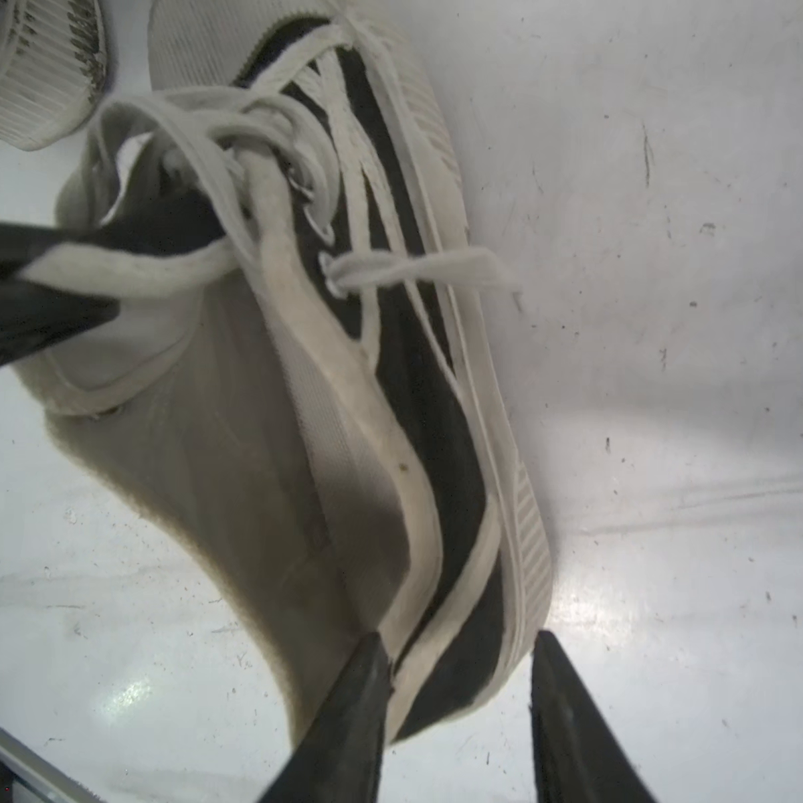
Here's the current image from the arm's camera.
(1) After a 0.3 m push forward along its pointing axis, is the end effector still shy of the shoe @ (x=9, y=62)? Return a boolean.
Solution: False
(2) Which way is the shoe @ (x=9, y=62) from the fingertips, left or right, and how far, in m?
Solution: Left: 0.184 m.
